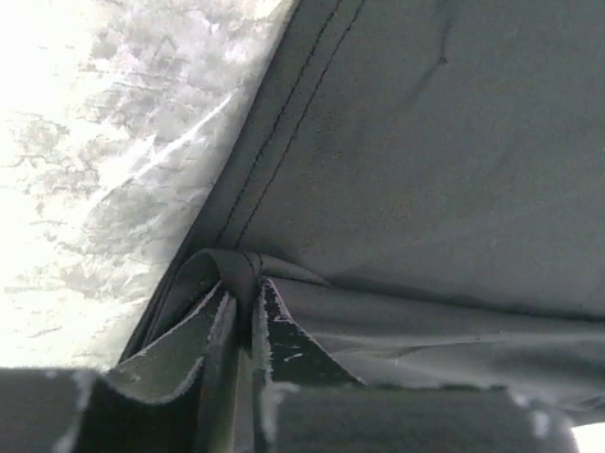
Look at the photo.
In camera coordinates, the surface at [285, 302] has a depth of 119 mm.
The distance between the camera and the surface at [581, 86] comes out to 186 mm.
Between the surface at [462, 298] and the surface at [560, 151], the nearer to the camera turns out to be the surface at [560, 151].
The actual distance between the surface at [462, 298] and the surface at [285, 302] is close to 154 mm.
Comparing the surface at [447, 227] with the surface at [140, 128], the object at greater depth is the surface at [447, 227].
